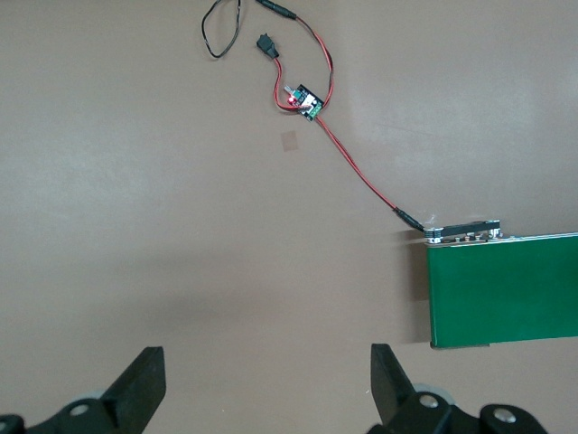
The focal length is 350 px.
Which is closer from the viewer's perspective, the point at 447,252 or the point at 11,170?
the point at 447,252

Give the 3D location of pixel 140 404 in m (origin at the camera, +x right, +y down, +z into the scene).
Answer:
(-0.055, 0.067, 0.126)

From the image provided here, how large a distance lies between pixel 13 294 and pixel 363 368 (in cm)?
60.5

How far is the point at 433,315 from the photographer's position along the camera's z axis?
51.0 centimetres

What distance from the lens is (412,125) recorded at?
1.792 ft

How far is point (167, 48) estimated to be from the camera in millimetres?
545

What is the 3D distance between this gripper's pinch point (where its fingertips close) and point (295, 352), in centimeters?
45.1

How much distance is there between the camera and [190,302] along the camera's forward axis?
1.913ft

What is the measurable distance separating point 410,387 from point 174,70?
0.568m

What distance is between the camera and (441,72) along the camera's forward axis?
1.762 ft

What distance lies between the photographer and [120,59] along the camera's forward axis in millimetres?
548

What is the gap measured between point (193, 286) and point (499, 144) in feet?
1.776

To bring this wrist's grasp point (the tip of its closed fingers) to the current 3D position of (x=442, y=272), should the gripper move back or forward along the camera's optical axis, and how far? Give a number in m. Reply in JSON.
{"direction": "forward", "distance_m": 0.337}

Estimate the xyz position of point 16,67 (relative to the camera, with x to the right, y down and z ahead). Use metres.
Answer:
(-0.437, -0.244, 0.553)

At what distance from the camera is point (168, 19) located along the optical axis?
54.0cm

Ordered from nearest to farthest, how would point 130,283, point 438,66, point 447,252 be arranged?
1. point 447,252
2. point 438,66
3. point 130,283

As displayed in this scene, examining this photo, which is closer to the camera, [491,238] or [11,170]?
[491,238]

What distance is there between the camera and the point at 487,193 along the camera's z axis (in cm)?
55.3

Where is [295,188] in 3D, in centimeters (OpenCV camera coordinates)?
(0.6, -5.2, 56.1)

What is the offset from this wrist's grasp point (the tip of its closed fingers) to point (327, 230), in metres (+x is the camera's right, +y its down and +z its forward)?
(0.068, -0.047, 0.401)

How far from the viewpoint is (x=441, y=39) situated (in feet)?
1.746

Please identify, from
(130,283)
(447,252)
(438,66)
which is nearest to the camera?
(447,252)

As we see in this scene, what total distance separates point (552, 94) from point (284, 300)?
53.0 centimetres

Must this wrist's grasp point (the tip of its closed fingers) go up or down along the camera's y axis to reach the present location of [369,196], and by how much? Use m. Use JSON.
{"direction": "up", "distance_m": 0.101}

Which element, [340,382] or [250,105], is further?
[340,382]

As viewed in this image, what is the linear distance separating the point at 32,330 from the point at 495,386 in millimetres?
792

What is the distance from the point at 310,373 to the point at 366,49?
532 millimetres
